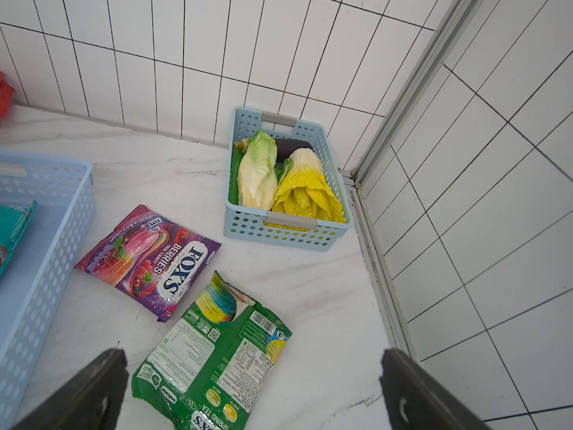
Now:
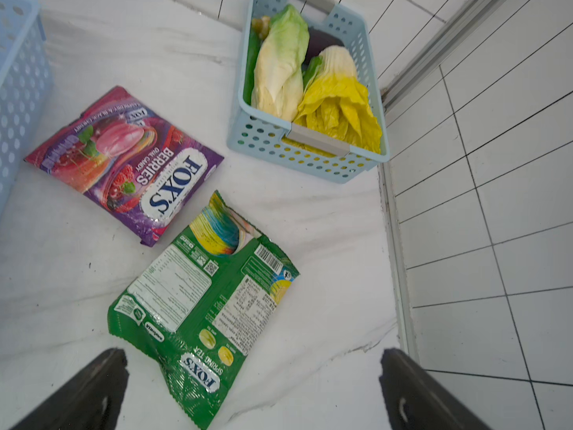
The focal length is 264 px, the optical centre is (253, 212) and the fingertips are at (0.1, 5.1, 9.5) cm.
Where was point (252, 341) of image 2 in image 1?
[253, 398]
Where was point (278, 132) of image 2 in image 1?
[259, 219]
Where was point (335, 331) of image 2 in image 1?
[333, 386]
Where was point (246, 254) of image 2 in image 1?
[242, 320]
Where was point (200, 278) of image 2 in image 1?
[205, 344]
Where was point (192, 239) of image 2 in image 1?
[197, 312]
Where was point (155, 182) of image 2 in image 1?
[167, 271]
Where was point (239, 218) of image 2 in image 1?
[235, 291]
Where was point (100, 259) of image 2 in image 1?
[127, 337]
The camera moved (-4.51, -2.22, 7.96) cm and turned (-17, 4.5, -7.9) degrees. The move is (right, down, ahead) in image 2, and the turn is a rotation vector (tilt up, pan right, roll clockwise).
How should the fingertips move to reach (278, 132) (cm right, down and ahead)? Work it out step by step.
In image 1: (259, 219)
Lens distortion: small
Without the rotation = (259, 219) rotated by (17, -4.5, 7.9) degrees = (243, 138)
Disparity in x = 243 - 278 = -35 px
Pixels from centre = 243 - 253 = -10 px
Depth = (focal length * move right - pixels from centre * move ahead) / disparity = (264 * (-4.51) - (-10) * 7.96) / (-35) = (-1190.64 - (-79.6)) / (-35) = -1111.04 / (-35) = 31.7 cm
Right of the camera ~ 3.0 cm
Down from the camera ~ -9.0 cm
Offset = (right, down, depth) - fingertips = (3.0, -9.0, 31.7) - (0.1, 5.1, 9.5) = (2.9, -14.1, 22.2) cm
Would the fingertips close on that exact spot? no
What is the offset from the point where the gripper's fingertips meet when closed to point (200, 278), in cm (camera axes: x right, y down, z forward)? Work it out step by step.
In image 1: (205, 344)
Lens distortion: small, but non-square pixels can throw off triangulation
Depth ~ 27.0 cm
Right of the camera ~ -5.4 cm
Down from the camera ~ 6.3 cm
Offset = (right, down, depth) - fingertips = (-5.4, 6.3, 27.0) - (0.1, 5.1, 9.5) = (-5.5, 1.2, 17.5) cm
Would the fingertips close on that exact spot? no
